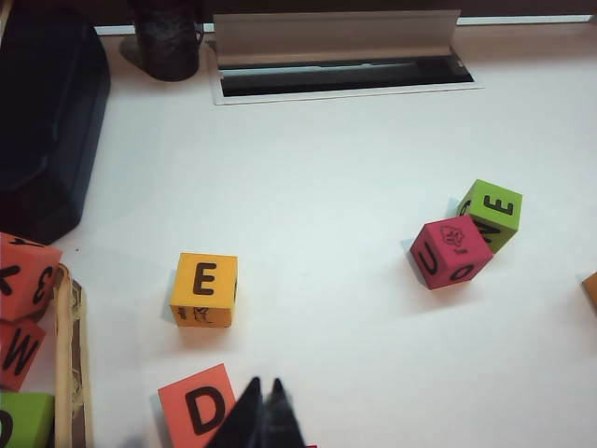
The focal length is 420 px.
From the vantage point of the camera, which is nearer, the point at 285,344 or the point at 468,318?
the point at 285,344

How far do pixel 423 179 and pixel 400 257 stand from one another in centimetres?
11.9

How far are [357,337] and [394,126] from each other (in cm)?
30.0

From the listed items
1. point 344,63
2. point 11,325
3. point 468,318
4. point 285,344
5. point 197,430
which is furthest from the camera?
point 344,63

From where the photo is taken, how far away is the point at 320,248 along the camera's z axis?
1.485ft

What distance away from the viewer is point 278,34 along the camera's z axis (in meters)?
0.608

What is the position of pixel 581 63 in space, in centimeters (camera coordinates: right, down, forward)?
(45.4, -26.6, 69.9)

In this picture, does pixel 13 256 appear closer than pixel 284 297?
Yes

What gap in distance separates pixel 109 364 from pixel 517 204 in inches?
16.77

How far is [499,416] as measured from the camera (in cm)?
37.7

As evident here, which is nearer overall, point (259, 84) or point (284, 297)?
point (284, 297)

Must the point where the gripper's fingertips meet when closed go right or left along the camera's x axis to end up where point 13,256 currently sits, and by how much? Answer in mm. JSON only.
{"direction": "left", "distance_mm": 203}

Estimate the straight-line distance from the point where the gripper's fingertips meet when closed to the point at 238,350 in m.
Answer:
0.304

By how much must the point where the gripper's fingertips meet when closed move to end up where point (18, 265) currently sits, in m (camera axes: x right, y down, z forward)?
(-0.200, -0.009, 0.213)

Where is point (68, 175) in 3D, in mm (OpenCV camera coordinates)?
(-224, -46, 401)

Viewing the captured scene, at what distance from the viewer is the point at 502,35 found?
719 millimetres

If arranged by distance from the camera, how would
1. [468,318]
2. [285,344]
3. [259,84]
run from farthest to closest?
[259,84]
[468,318]
[285,344]

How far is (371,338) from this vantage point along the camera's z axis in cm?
40.4

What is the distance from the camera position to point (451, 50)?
681 mm

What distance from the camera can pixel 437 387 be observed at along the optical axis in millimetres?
385

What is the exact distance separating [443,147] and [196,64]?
35.3 centimetres

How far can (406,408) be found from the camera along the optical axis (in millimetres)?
372

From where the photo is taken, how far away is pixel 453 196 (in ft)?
1.683

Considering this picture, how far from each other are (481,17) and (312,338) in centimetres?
65.2

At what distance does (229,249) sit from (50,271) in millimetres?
159

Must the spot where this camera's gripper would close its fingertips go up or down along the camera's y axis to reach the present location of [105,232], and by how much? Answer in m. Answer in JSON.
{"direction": "up", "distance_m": 0.030}

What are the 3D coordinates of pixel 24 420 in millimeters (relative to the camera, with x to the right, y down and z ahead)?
(-193, 134, 290)
